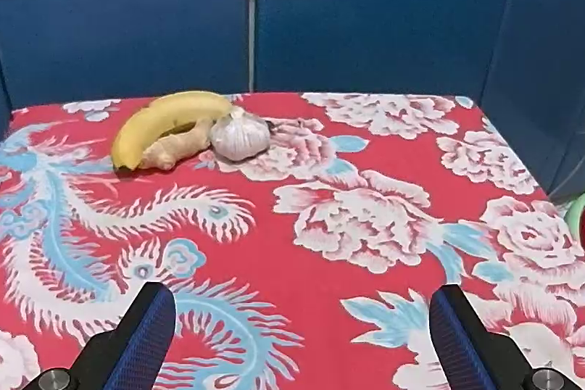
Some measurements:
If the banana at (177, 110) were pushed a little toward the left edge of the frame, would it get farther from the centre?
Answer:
yes
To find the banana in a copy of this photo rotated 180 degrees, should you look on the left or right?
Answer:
right
